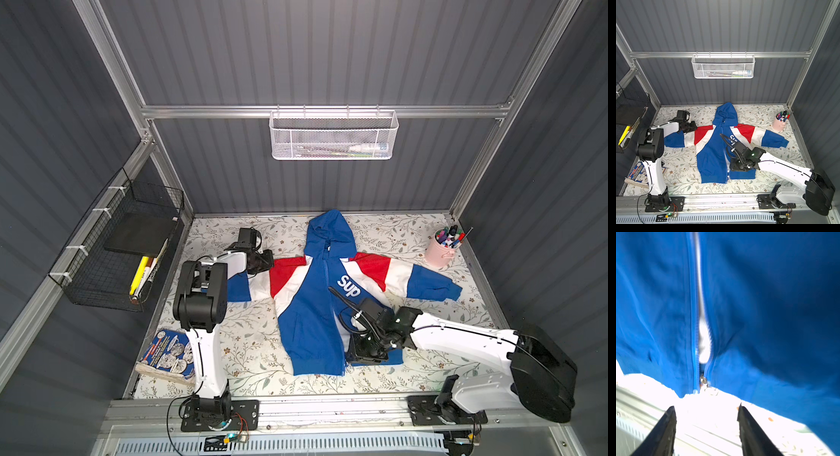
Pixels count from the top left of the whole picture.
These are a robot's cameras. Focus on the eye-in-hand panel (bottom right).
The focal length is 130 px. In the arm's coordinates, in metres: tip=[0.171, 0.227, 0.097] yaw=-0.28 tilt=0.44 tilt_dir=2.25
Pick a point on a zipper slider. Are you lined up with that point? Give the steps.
Zipper slider: at (703, 381)
Going straight down, the gripper lands at: (730, 375)
Error right in the image ≈ -0.041 m
Error up in the image ≈ -0.021 m
Image right, in the arm's axes = (cos(yaw), sin(yaw)) = (cos(-0.28), sin(-0.28)) = (0.961, -0.276)
Image up, in the arm's axes = (-sin(yaw), cos(yaw)) = (0.276, 0.961)
Move = error right · image right + error up · image up = -0.041 · (0.961, -0.276) + (-0.021) · (0.276, 0.961) = (-0.045, -0.009) m
New position = tip + move = (0.171, 0.227) + (-0.045, -0.009) = (0.126, 0.218) m
Distance to move = √((-0.045)² + (-0.009)²) = 0.046 m
Lined up (within 0.02 m)? 0.046 ≥ 0.02, so no
